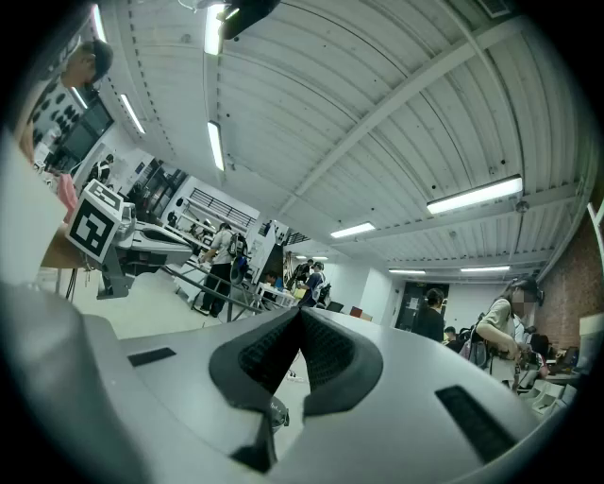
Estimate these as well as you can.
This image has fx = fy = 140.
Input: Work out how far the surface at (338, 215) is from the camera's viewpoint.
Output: 3.28m
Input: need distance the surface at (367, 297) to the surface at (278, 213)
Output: 3.92m
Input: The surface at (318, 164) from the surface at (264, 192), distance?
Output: 1.97m
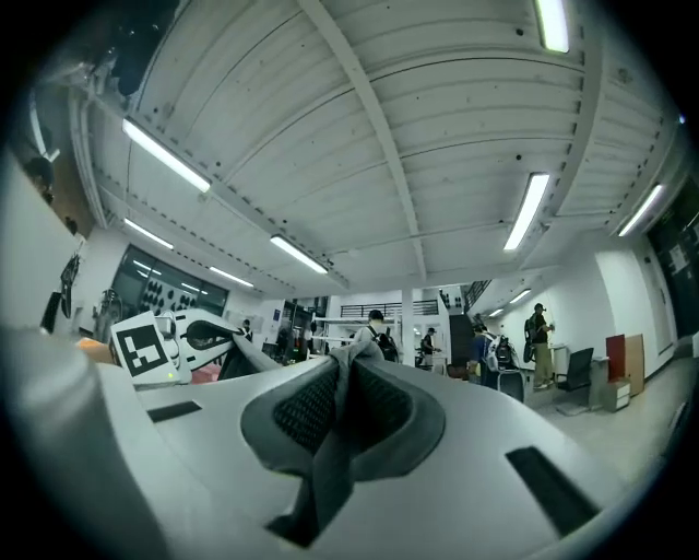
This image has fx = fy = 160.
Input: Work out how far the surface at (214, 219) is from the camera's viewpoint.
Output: 2.27m
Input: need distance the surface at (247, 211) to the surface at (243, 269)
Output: 2.59m
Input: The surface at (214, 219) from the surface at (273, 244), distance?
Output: 1.15m
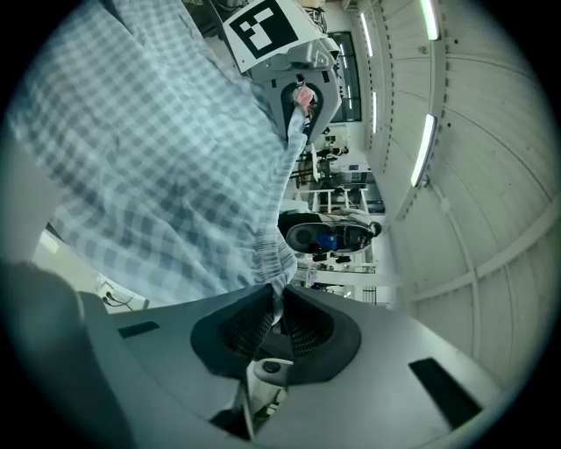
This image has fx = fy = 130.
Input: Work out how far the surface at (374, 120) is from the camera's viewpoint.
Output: 2.75m
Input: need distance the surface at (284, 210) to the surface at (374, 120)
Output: 3.89m
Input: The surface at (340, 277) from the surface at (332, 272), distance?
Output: 0.20m
